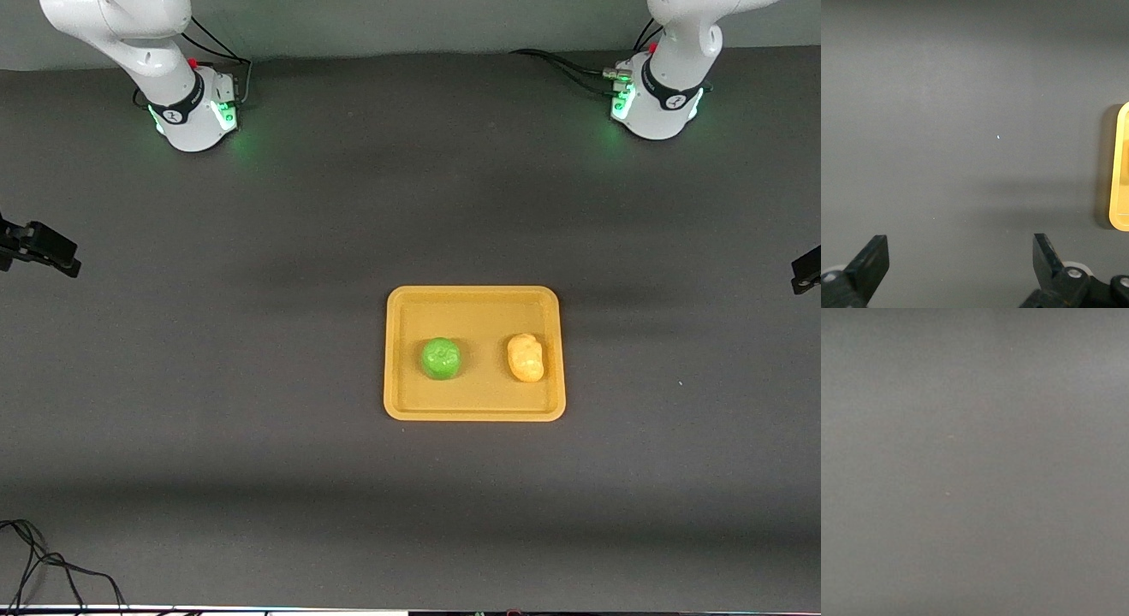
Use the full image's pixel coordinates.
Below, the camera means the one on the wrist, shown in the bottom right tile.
In camera coordinates, the spot at column 1055, row 517 has a depth of 571 millimeters.
The spot at column 885, row 501 lies at roughly 594 millimeters from the camera.
The distance between the camera and the spot at column 910, row 314 comes out to 584 millimeters.
The picture puts the spot at column 1047, row 355 at a depth of 567 millimeters.
The spot at column 1091, row 598 is at a depth of 568 millimeters.
The vector from the spot at column 1079, row 564 to the spot at column 885, row 501 has a length of 232 millimeters.
